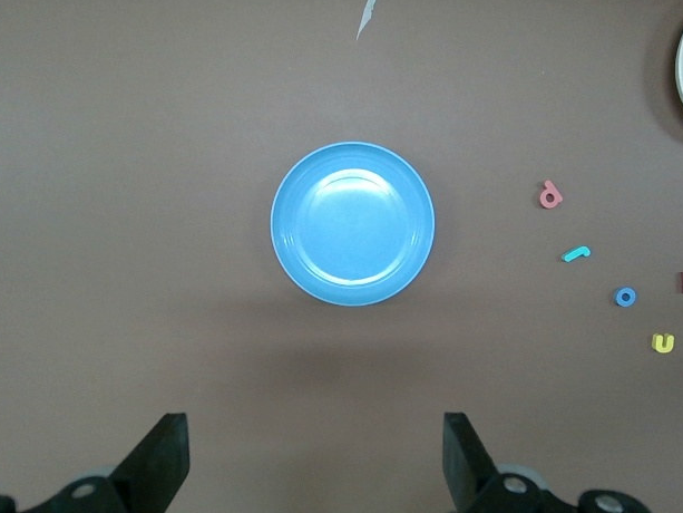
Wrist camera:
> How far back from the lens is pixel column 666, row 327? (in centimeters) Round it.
56 cm
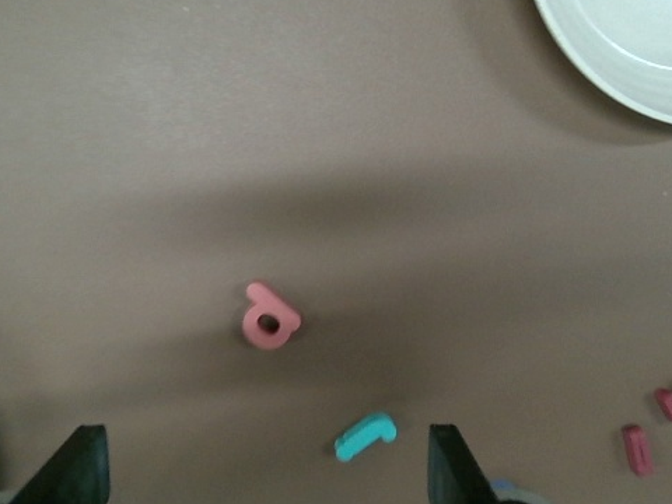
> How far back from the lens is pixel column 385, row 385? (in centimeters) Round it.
29 cm
